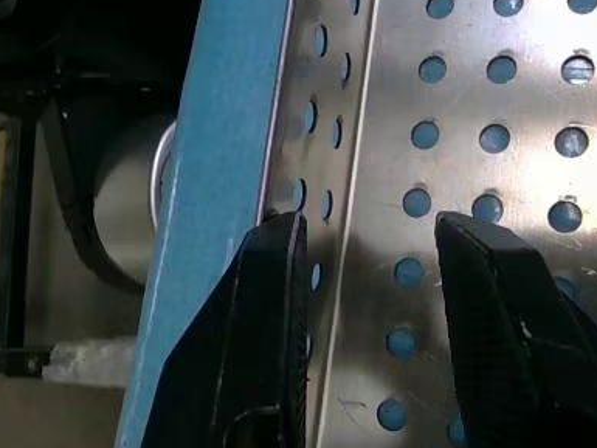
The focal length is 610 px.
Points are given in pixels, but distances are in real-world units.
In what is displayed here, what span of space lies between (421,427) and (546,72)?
0.293 feet

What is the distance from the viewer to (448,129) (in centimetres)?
15.6

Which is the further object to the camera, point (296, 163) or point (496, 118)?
point (496, 118)

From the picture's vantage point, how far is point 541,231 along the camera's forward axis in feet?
0.471

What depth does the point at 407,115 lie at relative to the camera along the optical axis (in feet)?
0.521

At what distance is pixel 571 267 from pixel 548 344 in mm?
82

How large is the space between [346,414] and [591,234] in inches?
2.83

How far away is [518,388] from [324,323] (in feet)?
0.315

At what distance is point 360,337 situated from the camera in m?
0.154

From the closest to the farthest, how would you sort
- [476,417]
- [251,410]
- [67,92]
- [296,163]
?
1. [251,410]
2. [476,417]
3. [296,163]
4. [67,92]

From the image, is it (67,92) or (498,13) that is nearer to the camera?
(498,13)

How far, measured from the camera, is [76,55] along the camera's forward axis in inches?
10.71

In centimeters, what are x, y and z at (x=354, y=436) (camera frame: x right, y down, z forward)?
(1.3, 5.0, 14.8)

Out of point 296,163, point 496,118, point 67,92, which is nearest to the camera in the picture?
point 296,163

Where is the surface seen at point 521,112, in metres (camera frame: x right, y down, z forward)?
(0.054, -0.027, 0.147)

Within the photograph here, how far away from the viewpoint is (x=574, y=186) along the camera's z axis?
141 millimetres

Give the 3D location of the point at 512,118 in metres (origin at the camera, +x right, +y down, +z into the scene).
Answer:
(0.052, -0.026, 0.148)

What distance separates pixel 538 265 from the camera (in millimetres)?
79

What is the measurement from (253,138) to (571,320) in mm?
76

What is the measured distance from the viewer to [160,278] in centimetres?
13.0

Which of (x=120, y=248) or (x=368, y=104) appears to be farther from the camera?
(x=120, y=248)

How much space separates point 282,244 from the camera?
8.5cm

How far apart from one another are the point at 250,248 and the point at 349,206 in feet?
0.256
